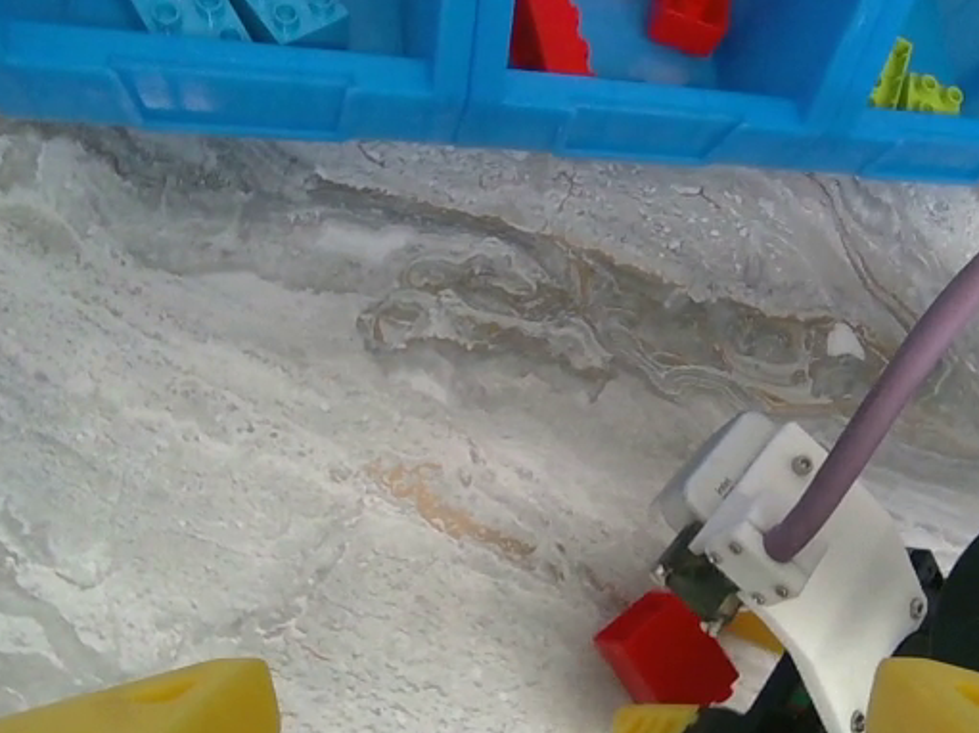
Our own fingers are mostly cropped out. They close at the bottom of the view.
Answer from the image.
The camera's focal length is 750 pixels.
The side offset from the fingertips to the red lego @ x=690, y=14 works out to 5.5 centimeters to the right.
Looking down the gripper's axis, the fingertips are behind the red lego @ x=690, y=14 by 32.8 centimeters.
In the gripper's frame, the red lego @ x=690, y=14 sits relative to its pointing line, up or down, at 9.2 centimeters up.
